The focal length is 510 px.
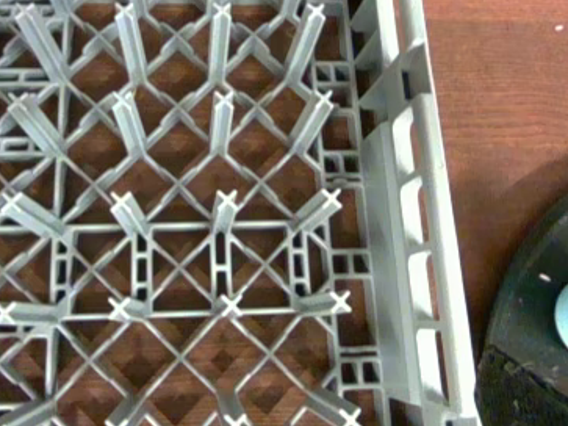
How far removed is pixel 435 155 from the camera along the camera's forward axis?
26.8 centimetres

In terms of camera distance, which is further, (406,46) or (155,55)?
(155,55)

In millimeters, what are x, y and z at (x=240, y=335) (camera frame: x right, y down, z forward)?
(-28, 77, 322)

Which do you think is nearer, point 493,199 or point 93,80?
point 93,80

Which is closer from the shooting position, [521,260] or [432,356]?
[432,356]

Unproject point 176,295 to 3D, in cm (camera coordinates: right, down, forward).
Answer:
(-6.9, 5.2, 31.8)

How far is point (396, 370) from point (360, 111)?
0.568 feet

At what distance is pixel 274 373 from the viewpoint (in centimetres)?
32.2

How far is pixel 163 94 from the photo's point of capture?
34.3 centimetres

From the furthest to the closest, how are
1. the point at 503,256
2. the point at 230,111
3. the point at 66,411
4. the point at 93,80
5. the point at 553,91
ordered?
1. the point at 553,91
2. the point at 503,256
3. the point at 93,80
4. the point at 66,411
5. the point at 230,111

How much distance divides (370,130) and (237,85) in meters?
0.099

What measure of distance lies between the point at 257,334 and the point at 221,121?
135 mm

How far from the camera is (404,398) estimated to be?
29.5cm

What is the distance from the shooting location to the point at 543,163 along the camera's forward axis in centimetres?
39.4

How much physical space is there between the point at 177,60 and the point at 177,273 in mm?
153

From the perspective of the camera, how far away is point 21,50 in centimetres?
33.4

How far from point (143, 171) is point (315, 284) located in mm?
136

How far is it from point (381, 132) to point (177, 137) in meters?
0.135

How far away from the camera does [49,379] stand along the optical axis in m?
0.291

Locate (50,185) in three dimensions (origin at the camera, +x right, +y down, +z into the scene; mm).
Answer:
(-154, -18, 321)

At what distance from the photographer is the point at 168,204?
330mm

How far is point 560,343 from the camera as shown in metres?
0.361

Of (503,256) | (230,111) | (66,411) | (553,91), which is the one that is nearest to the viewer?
(230,111)
